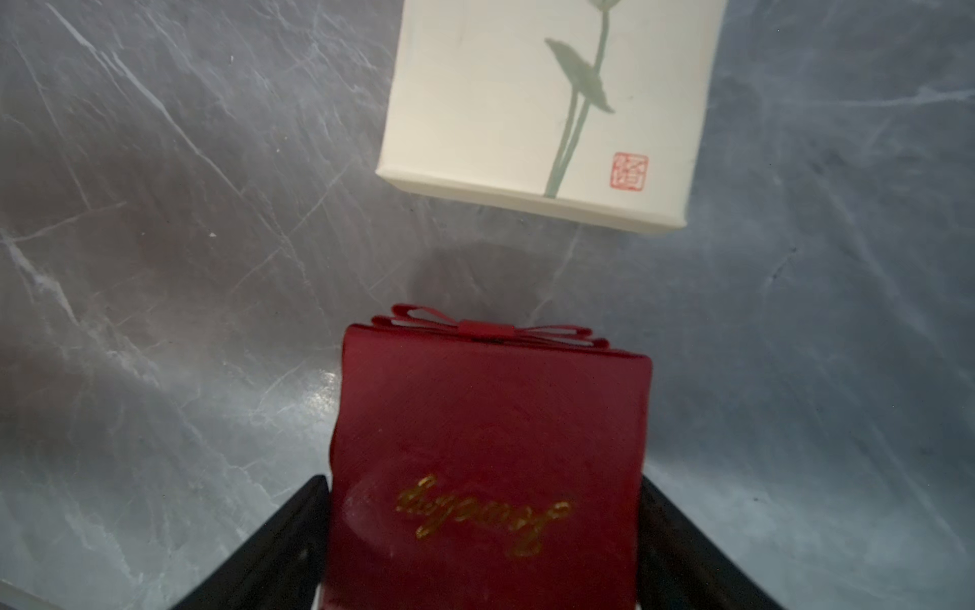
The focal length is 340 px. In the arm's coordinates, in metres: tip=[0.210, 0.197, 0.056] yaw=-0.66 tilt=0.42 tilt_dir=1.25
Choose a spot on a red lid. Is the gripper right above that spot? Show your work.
Red lid: at (485, 449)
Spot straight below the gripper: (479, 492)
Offset right in the image ≈ 0.003 m
Offset up in the image ≈ 0.016 m
Image right, in the arm's axes = (cos(yaw), sin(yaw)) = (cos(-0.66), sin(-0.66)) = (0.790, -0.613)
Image up, in the arm's axes = (-sin(yaw), cos(yaw)) = (0.613, 0.790)
Move = offset right × image right + offset up × image up = 0.003 × (0.790, -0.613) + 0.016 × (0.613, 0.790) = (0.012, 0.011) m
Target = tip + move = (0.210, 0.197) + (0.012, 0.011) = (0.222, 0.208) m
Distance to move = √(0.012² + 0.011²) = 0.016 m
Lined up (within 0.02 m)? 0.016 < 0.02, so yes
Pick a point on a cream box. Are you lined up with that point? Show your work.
Cream box: at (539, 105)
Spot straight below the gripper: (479, 492)
Offset right in the image ≈ 0.015 m
Offset up in the image ≈ 0.100 m
Image right, in the arm's axes = (cos(yaw), sin(yaw)) = (cos(-0.66), sin(-0.66)) = (0.790, -0.613)
Image up, in the arm's axes = (-sin(yaw), cos(yaw)) = (0.613, 0.790)
Move = offset right × image right + offset up × image up = 0.015 × (0.790, -0.613) + 0.100 × (0.613, 0.790) = (0.073, 0.070) m
Target = tip + move = (0.210, 0.197) + (0.073, 0.070) = (0.283, 0.267) m
Distance to move = √(0.073² + 0.070²) = 0.101 m
Lined up (within 0.02 m)? 0.101 ≥ 0.02, so no
